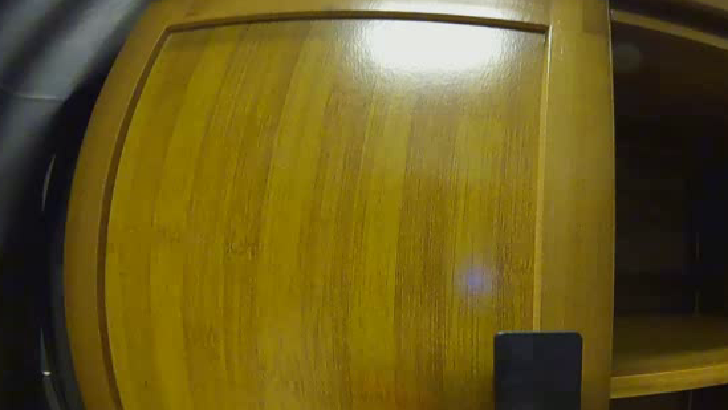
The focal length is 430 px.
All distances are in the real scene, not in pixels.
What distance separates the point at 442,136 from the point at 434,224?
41 mm

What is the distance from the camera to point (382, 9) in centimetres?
18.2

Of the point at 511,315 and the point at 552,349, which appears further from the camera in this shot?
the point at 511,315

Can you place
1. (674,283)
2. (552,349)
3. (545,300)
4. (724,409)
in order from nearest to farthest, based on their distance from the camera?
(552,349)
(545,300)
(724,409)
(674,283)

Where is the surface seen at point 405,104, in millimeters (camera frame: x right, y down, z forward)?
(15, -47, 173)

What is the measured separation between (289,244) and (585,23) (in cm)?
17.3

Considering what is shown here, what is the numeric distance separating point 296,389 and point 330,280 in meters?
0.053

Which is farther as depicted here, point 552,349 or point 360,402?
point 360,402

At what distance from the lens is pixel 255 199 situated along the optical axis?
17.6cm

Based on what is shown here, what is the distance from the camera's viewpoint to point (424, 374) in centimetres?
15.2

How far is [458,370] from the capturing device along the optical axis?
0.150m

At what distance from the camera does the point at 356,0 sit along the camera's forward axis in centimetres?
18.5

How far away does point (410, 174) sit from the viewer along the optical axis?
0.546ft

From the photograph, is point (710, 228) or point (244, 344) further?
point (710, 228)

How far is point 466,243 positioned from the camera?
6.23 inches

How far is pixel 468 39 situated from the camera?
0.570 ft

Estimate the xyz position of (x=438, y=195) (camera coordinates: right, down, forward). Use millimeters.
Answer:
(29, -4, 163)

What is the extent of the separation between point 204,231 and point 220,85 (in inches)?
2.91

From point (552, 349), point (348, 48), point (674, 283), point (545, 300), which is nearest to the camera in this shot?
point (552, 349)

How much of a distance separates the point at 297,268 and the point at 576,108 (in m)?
0.137

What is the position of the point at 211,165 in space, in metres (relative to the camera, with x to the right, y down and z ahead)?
(-0.071, -0.020, 0.182)

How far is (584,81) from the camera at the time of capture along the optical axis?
0.160m

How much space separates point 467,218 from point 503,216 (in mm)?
14
